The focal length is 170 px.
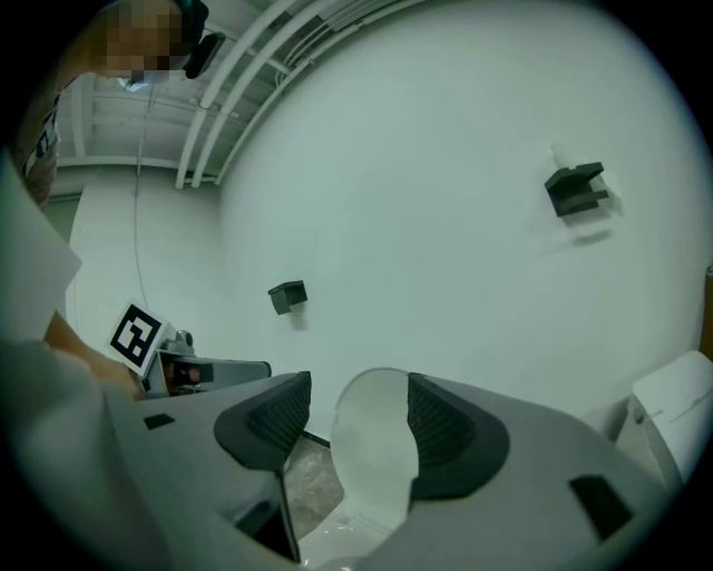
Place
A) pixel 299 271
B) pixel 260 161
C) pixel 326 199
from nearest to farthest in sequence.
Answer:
pixel 326 199 → pixel 299 271 → pixel 260 161

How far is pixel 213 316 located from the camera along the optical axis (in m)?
1.284

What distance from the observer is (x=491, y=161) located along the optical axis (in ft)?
1.100

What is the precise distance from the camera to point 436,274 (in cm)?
47.3

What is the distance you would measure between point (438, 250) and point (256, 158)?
1.459 m

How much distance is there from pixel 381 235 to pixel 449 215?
0.225 meters

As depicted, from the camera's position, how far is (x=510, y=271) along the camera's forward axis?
357 millimetres

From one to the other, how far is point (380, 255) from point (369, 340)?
0.319 meters

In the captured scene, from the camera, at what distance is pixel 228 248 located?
1354 millimetres

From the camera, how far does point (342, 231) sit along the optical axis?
63.9cm

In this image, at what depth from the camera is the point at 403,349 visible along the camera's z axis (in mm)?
549

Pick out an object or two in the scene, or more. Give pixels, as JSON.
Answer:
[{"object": "lid", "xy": [373, 470]}]

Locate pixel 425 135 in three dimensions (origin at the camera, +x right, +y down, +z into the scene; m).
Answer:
(0.231, -0.501, 0.423)

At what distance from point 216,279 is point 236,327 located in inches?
20.49

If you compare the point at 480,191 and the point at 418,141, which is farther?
the point at 418,141

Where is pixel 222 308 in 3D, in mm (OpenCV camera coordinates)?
(-1287, 214, 1368)

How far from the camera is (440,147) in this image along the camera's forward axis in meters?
0.407

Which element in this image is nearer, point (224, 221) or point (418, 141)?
point (418, 141)
